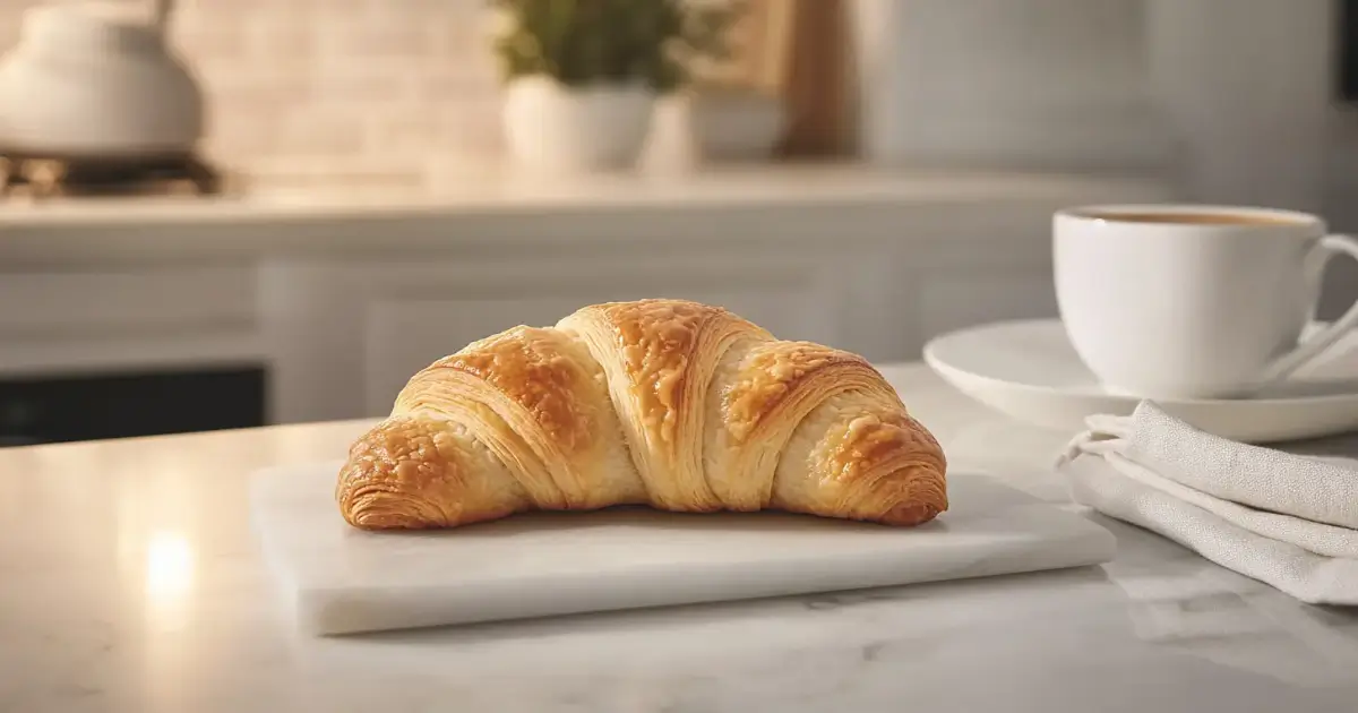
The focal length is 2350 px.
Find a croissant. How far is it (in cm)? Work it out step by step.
Location: (645, 429)
Opposite edges: (352, 446), (917, 423)
Apparent size = √((917 − 352)² + (446 − 423)²) = 565 px
True size ≈ 16.5 cm
Distance from the camera = focal length × true size ÷ apparent size = 2350 × 16.5 ÷ 565 = 68.6 cm
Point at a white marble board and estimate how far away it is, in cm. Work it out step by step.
Location: (632, 557)
Opposite edges: (272, 564), (1114, 543)
Apparent size = √((1114 − 272)² + (564 − 543)²) = 842 px
True size ≈ 23.3 cm
Distance from the camera = focal length × true size ÷ apparent size = 2350 × 23.3 ÷ 842 = 65.0 cm
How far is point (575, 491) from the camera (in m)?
0.683
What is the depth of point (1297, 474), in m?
0.675
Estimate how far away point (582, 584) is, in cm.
62.6
